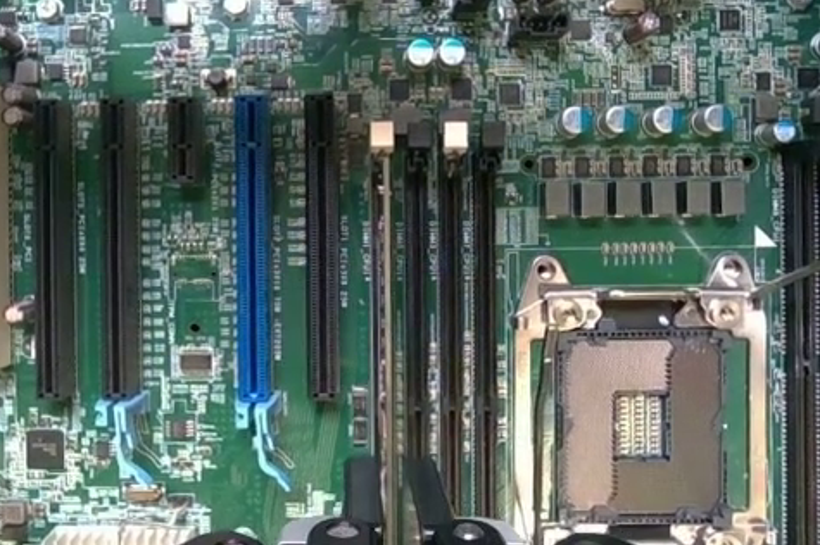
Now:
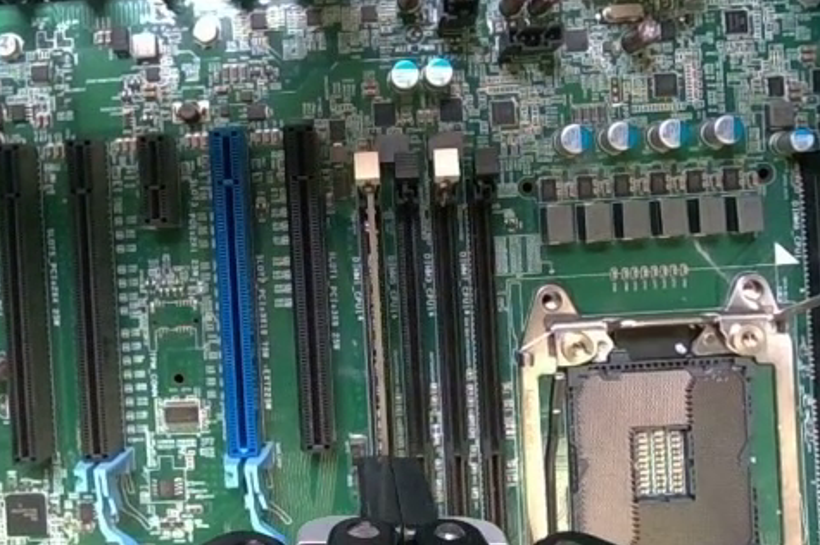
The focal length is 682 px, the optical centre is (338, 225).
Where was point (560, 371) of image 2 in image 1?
[551, 336]
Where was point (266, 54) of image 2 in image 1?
[291, 28]
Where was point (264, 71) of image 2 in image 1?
[289, 44]
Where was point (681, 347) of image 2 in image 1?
[663, 319]
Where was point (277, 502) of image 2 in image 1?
[281, 447]
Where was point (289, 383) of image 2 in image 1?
[298, 336]
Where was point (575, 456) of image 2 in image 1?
[561, 415]
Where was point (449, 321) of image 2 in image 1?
[451, 285]
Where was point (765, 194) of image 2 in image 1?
[748, 180]
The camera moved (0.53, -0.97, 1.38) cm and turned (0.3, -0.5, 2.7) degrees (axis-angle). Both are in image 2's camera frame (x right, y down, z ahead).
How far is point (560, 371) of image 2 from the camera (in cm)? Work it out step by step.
Match in image 1: (551, 336)
Lens distortion: small
Corrected for the turn = (551, 336) rotated by (-0.3, 0.5, -2.7) degrees = (563, 330)
Parallax in y = 330 - 371 = -41 px
Pixels from centre = 330 - 225 = 105 px
Depth = (focal length * move down - pixels from centre * move ahead) / parallax = (682 * (-0.97) - 105 * 1.38) / (-41) = (-661.54 - 144.9) / (-41) = -806.44 / (-41) = 19.7 cm
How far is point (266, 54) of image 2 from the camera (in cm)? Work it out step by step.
Match in image 1: (291, 28)
Lens distortion: small
Corrected for the turn = (291, 28) rotated by (-0.3, 0.5, -2.7) degrees = (288, 34)
Parallax in x = 288 - 266 = 22 px
Pixels from centre = 288 - 338 = -50 px
Depth = (focal length * move right - pixels from centre * move ahead) / parallax = (682 * 0.53 - (-50) * 1.38) / 22 = (361.46 - (-69)) / 22 = 430.46 / 22 = 19.6 cm
